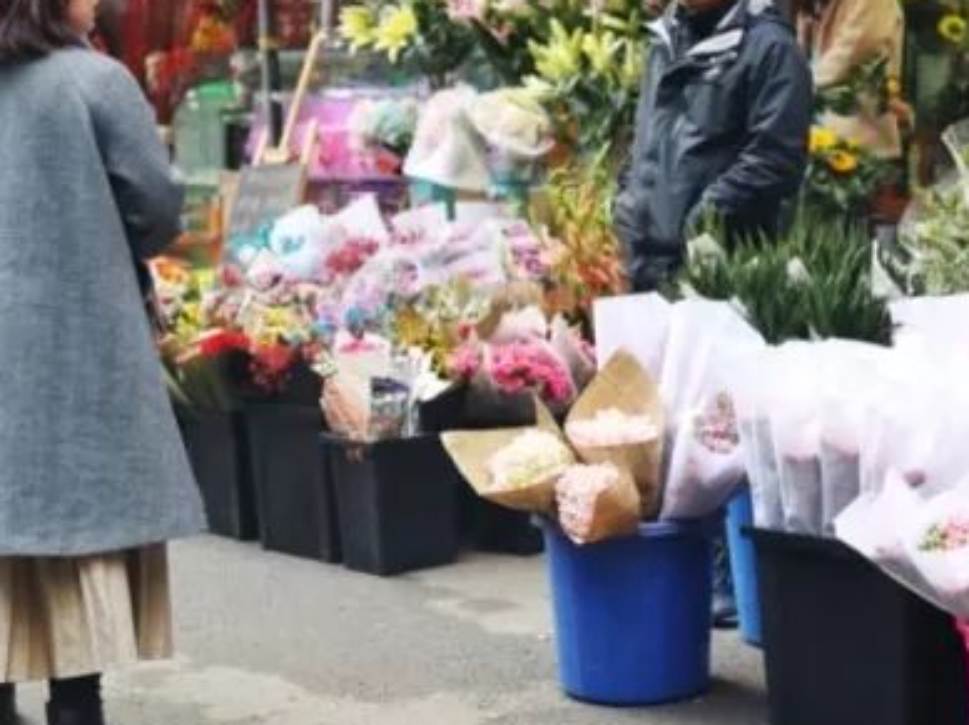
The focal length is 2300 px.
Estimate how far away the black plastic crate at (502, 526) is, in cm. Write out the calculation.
Opposite edges: (461, 523), (542, 532)
Real span ~ 25.6 cm
Span in pixels = sqrt((542 - 461)**2 + (532 - 523)**2) = 81 px
Distance = focal length * real span / span in pixels = 2300 * 25.6 / 81 = 726.9 cm
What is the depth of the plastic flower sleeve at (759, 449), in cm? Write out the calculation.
Opposite edges: (759, 348), (762, 528)
Real span ~ 39.0 cm
Span in pixels = sqrt((762 - 759)**2 + (528 - 348)**2) = 180 px
Distance = focal length * real span / span in pixels = 2300 * 39.0 / 180 = 498.3 cm
